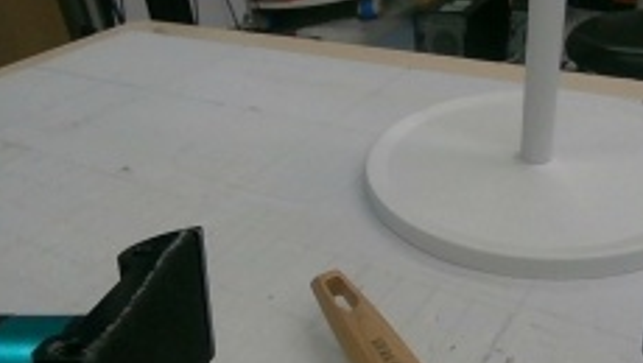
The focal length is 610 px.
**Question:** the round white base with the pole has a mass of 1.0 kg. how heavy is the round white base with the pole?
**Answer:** it has a mass of 1.0 kg.

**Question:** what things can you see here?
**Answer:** there's a round white base with a white pole, a wooden handle with a hole, a black gripper finger with a teal part, and a pale tabletop with some dark clutter behind it.

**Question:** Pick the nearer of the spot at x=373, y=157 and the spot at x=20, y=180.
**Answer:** the spot at x=373, y=157

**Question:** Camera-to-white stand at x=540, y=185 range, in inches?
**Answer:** 13.2 in

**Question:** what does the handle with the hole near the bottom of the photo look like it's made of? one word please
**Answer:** wood

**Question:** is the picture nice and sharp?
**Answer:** no, it's a bit blurry and grainy, and the lighting is fairly dim.

